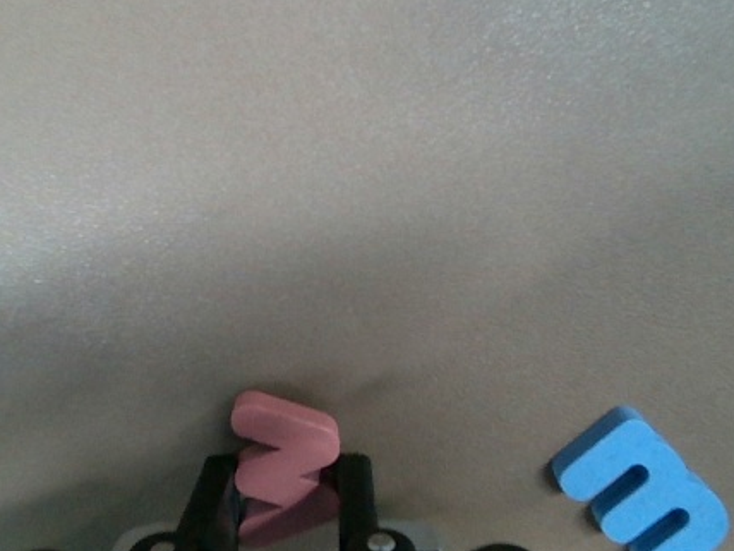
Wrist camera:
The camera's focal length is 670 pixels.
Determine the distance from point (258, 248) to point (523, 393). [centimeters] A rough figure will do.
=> 7 cm.
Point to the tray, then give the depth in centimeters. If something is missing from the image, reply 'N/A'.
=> N/A
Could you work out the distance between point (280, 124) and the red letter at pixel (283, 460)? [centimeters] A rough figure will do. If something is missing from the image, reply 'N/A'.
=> 7 cm.
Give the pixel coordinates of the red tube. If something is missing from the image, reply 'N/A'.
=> N/A
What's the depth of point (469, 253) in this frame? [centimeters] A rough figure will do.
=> 15 cm.
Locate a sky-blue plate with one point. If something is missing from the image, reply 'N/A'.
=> N/A
